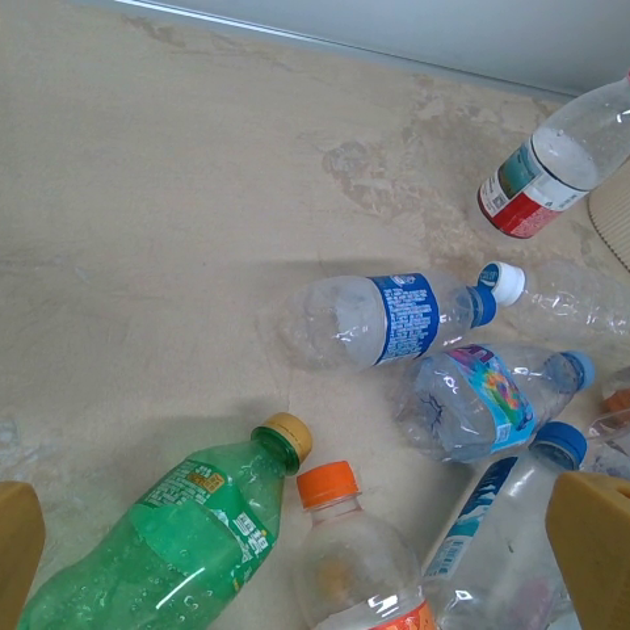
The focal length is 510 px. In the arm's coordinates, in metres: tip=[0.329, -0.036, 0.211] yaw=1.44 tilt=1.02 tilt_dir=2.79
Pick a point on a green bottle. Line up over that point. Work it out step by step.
Green bottle: at (192, 541)
Where the gripper would land: (171, 558)
Offset right in the picture ≈ 0.007 m
Offset up in the picture ≈ 0.007 m
Picture right, in the arm's axes = (cos(yaw), sin(yaw)) = (cos(1.44), sin(1.44)) = (0.130, 0.991)
Picture up, in the arm's axes = (-sin(yaw), cos(yaw)) = (-0.991, 0.130)
Move = offset right × picture right + offset up × picture up = 0.007 × (0.130, 0.991) + 0.007 × (-0.991, 0.130) = (-0.006, 0.008) m
Goal = tip + move = (0.329, -0.036) + (-0.006, 0.008) = (0.323, -0.028) m
Length of the move = √((-0.006)² + 0.008²) = 0.010 m
Lined up to begin with (within 0.02 m)? 0.010 < 0.02, so yes
